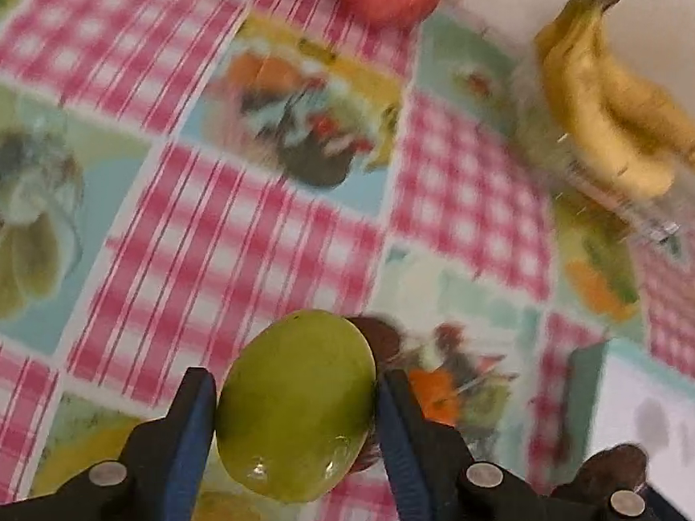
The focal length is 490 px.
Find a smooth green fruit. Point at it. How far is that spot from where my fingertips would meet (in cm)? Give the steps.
Where the fingertips would meet: at (288, 378), depth ≈ 13.1 cm
Smooth green fruit: at (298, 404), depth ≈ 10.4 cm
Forward = object depth − fingertip depth = 10.4 − 13.1 = -2.7 cm
Right of the fingertips ≈ 0.2 cm
Down from the fingertips ≈ -0.1 cm
Straight-line distance = √(forward² + right² + down²) = √((-2.7)² + 0.2² + (-0.1)²) = 2.7 cm
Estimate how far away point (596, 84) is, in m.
0.27
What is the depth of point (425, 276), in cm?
26.0
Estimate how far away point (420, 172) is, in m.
0.28
